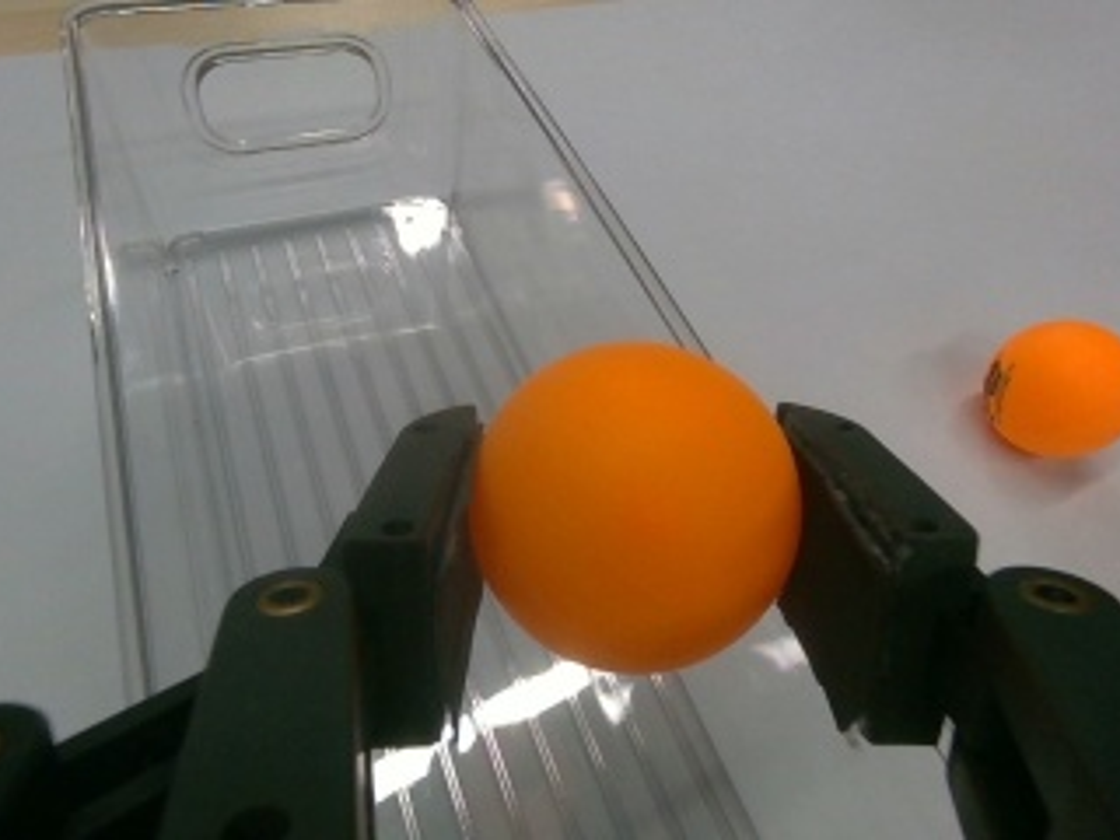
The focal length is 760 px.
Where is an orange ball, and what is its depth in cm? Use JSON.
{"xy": [638, 481], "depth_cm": 8.0}
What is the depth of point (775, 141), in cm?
31.3
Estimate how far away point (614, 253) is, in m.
0.154
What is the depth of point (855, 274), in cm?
27.1
